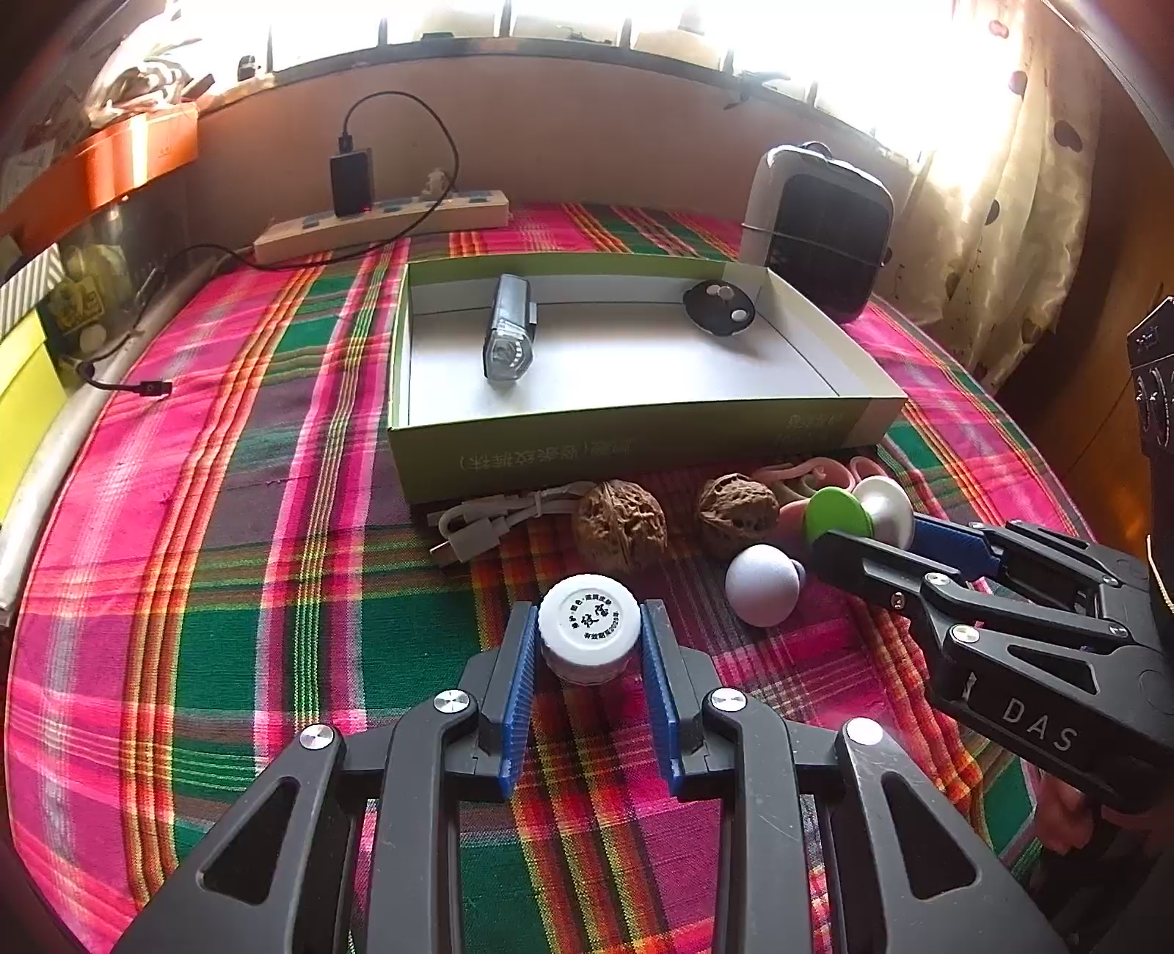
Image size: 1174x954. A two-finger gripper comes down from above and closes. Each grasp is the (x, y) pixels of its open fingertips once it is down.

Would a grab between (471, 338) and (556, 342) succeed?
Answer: Yes

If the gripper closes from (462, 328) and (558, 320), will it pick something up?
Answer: Yes

